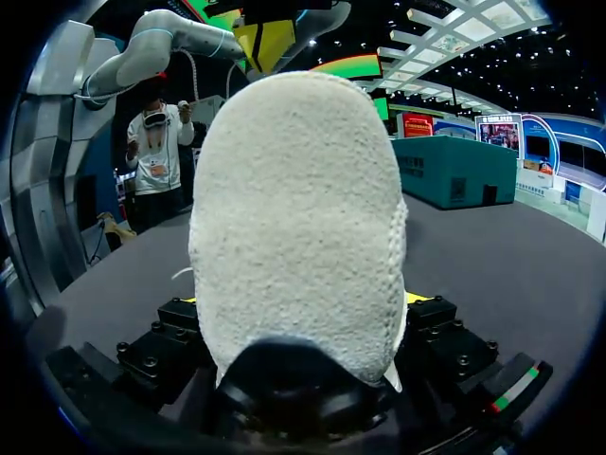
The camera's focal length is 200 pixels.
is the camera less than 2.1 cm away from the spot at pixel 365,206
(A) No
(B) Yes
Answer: A
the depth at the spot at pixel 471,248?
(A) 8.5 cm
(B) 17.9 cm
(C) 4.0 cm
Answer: B
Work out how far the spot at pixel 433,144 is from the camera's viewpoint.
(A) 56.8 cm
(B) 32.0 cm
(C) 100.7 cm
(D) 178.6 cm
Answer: B
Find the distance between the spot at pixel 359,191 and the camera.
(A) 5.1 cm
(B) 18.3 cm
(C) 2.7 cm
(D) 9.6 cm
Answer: A
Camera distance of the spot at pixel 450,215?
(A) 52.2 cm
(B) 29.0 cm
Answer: B
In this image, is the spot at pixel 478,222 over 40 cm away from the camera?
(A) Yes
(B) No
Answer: B
